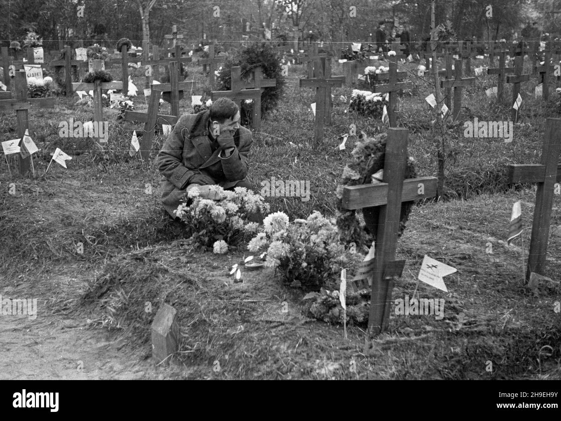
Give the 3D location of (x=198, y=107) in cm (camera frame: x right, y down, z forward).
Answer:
(-117, -145, 893)

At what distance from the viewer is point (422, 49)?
24.8 meters

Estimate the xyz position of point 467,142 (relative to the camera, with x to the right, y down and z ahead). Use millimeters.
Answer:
(2819, -1023, 9455)

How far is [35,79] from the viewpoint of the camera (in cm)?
1413

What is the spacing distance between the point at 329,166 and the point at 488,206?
2320mm

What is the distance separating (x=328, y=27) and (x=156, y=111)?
16062 millimetres

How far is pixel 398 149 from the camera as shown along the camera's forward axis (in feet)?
11.0

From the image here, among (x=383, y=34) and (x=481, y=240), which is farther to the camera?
(x=383, y=34)

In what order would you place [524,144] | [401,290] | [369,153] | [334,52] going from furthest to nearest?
1. [334,52]
2. [524,144]
3. [401,290]
4. [369,153]

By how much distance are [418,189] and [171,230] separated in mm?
3227

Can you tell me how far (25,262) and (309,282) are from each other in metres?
3.01

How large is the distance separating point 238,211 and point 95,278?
1.29 meters

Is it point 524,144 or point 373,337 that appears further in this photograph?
point 524,144

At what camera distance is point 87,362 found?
4.01 metres

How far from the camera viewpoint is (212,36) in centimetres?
2516

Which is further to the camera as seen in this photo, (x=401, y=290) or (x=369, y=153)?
(x=401, y=290)

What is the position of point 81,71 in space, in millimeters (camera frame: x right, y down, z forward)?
(-5297, -3699, 16760)

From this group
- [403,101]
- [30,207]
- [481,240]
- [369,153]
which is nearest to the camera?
[369,153]

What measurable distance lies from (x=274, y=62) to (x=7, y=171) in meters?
4.79

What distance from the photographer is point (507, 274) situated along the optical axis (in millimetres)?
4573

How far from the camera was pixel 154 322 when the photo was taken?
396 cm

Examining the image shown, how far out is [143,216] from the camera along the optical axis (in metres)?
6.28

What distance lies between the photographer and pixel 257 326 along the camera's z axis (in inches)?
148
